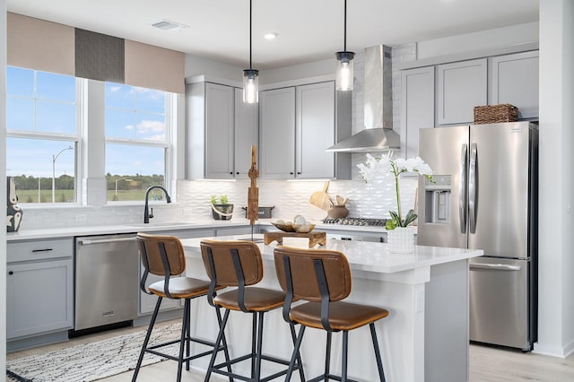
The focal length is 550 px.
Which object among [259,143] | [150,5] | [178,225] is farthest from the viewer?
[259,143]

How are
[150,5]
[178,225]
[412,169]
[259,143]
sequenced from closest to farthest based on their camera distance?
[412,169]
[150,5]
[178,225]
[259,143]

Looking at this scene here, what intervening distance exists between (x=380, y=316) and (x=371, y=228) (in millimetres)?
2775

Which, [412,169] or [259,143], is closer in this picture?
[412,169]

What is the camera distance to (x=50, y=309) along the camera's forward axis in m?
4.57

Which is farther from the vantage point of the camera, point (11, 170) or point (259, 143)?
point (259, 143)

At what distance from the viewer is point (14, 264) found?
4352 mm

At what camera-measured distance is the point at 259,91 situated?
697 cm

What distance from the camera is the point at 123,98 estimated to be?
19.5 feet

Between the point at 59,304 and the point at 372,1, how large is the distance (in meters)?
3.65

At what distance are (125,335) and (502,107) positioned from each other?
151 inches

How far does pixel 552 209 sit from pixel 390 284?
2.14m

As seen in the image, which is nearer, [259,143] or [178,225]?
[178,225]

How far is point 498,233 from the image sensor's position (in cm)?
455

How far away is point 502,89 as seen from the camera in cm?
497

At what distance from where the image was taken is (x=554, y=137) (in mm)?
4379

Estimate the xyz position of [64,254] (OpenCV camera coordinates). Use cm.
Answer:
(-189, 54, 466)

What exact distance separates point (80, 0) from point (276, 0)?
5.33 feet

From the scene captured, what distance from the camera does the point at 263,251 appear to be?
3213 mm

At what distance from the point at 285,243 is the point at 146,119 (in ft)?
11.3

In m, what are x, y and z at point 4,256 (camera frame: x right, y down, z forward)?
(-1.53, 0.35, 2.96)

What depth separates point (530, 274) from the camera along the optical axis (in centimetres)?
450

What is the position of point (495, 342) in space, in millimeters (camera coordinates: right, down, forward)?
(1726, 1251, 4551)
